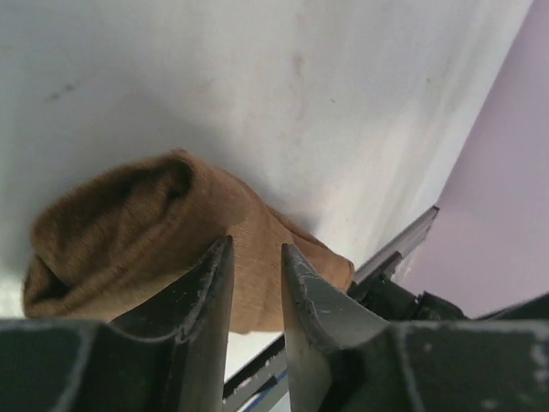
[request] Between the spot at (247, 50) and the spot at (429, 101), how much farther out is the latter?
[reply] 25.6 cm
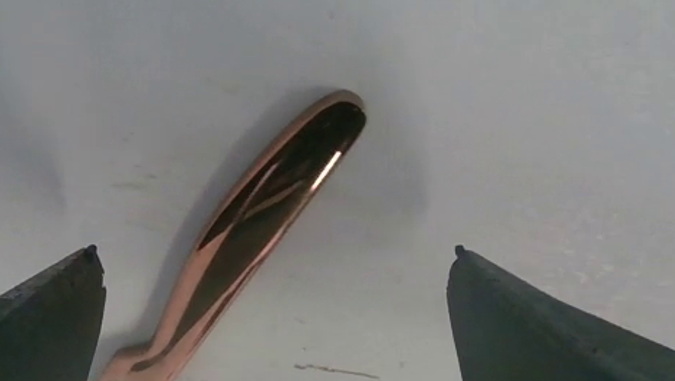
[request] Between the spot at (99, 298) and the spot at (582, 298), how much farther out is the latter?
[reply] 3.5 cm
